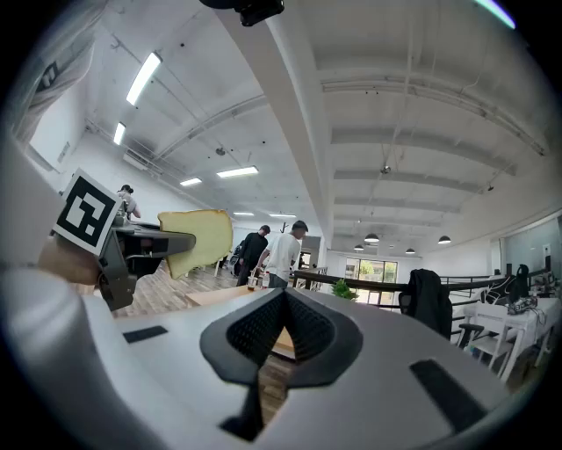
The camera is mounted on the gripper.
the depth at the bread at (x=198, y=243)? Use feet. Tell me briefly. Somewhere near 0.7ft.
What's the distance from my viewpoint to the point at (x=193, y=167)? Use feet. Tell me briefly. I'd say 14.3ft.
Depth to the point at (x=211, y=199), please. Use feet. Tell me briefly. Approximately 21.1ft.
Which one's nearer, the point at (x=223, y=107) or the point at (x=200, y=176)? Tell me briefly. The point at (x=223, y=107), it seems.
